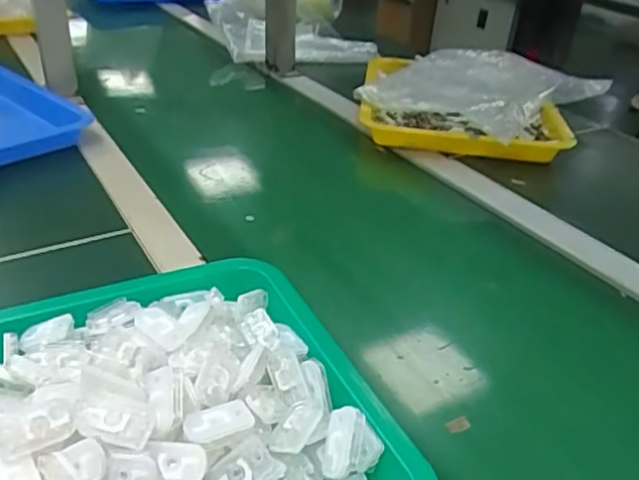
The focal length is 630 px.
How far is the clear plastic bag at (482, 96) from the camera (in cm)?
86.8
